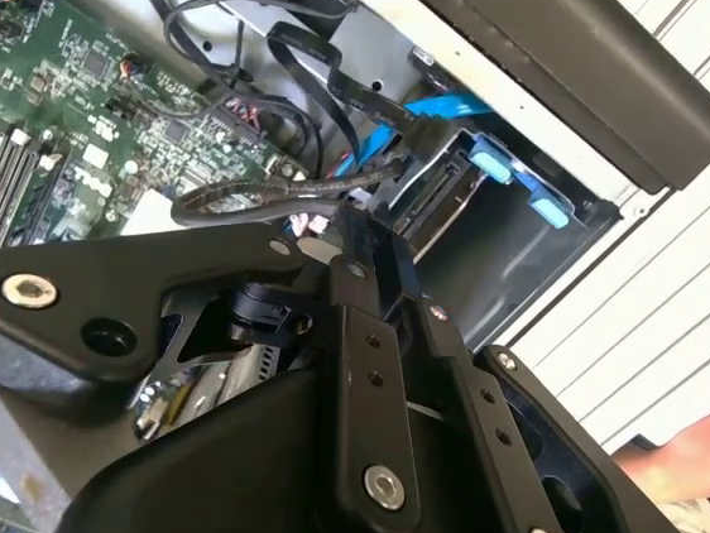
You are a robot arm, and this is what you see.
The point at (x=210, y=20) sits 12 inches from the camera.
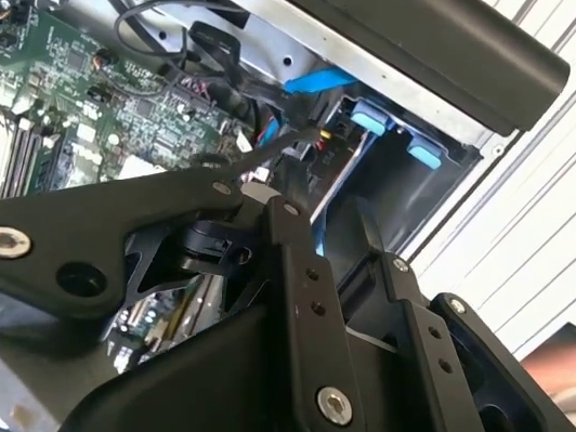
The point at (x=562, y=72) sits 7 inches from the camera.
